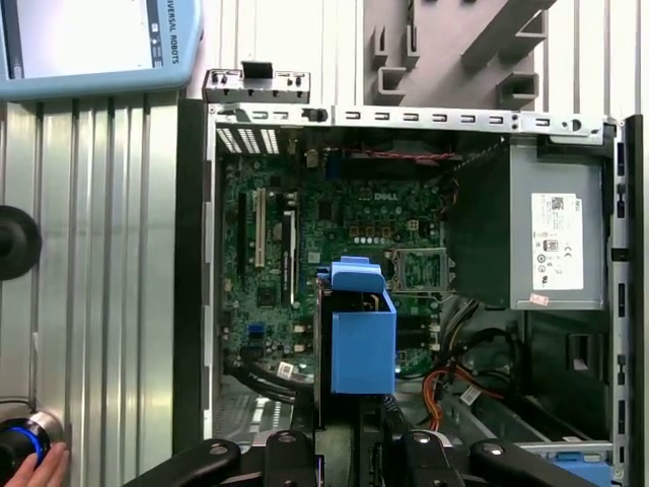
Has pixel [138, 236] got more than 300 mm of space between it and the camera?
Yes

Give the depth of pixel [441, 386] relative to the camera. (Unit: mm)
About 437 mm

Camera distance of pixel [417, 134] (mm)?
About 307 mm

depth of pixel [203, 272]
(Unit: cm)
About 29.4 cm

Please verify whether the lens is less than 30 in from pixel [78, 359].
Yes

